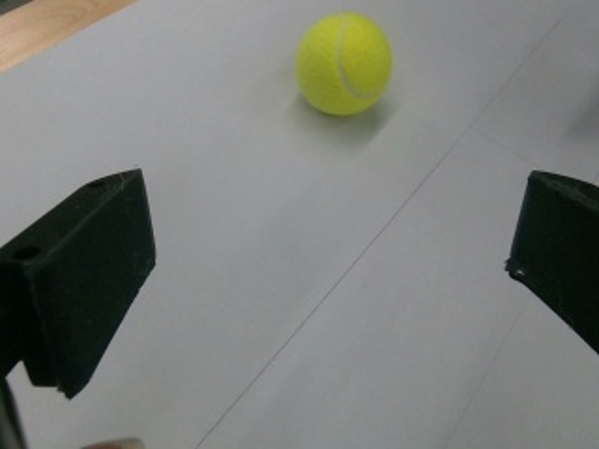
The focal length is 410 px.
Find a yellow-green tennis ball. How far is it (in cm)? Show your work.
Location: (343, 55)
Edges: (296, 64), (390, 64)
Size in the image = 390 - 296 = 94 px
Actual size ~ 6.1 cm
Depth = focal length * actual size / size in the image = 410 * 6.1 / 94 = 26.6 cm
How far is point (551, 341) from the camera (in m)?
0.227
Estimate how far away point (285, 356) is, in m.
0.214
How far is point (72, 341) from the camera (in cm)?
6.7
